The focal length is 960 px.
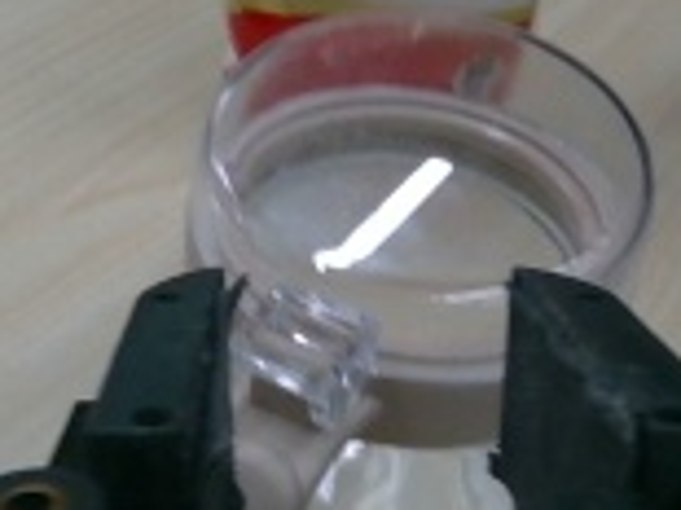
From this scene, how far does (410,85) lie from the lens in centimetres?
19.4

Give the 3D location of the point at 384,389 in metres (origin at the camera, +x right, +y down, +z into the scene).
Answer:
(0.006, 0.020, 0.143)

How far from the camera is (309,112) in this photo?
0.606 ft

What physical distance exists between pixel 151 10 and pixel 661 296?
0.237 metres

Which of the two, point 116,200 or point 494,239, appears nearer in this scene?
point 494,239

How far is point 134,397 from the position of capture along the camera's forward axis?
0.262 feet

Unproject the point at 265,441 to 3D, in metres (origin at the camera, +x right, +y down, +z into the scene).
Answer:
(-0.011, 0.026, 0.134)

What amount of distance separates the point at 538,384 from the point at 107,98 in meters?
0.289

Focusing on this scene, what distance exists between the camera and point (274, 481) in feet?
0.433

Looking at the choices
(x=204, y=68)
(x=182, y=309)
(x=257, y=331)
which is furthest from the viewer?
(x=204, y=68)

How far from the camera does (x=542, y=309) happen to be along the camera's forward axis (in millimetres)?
95

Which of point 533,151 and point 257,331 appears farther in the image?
point 533,151

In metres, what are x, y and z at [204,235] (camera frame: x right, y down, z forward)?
(-0.024, -0.003, 0.165)

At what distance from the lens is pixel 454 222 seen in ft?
0.584

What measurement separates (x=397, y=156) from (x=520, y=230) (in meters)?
0.028

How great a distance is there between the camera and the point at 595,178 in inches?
7.07

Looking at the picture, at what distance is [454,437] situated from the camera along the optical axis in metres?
0.149

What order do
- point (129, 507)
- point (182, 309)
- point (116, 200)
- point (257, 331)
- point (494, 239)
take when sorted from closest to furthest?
1. point (129, 507)
2. point (182, 309)
3. point (257, 331)
4. point (494, 239)
5. point (116, 200)

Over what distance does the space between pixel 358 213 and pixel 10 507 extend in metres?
0.112

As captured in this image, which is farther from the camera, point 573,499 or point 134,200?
point 134,200

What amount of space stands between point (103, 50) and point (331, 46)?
21.2 centimetres

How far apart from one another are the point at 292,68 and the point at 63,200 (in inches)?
5.80

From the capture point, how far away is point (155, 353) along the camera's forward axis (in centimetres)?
8.8
